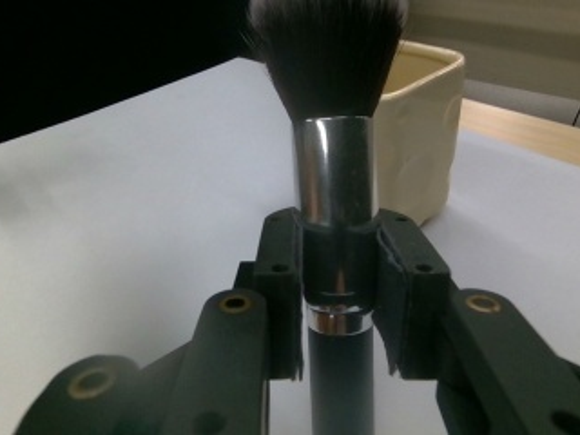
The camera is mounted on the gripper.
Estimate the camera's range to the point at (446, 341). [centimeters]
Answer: approximately 6.8 centimeters
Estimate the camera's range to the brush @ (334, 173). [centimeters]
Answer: approximately 7.7 centimeters
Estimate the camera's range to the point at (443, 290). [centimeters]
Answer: approximately 6.7 centimeters
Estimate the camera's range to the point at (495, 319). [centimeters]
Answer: approximately 6.3 centimeters
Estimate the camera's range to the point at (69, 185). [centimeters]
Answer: approximately 39.3 centimeters
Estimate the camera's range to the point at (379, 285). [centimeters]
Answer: approximately 8.0 centimeters
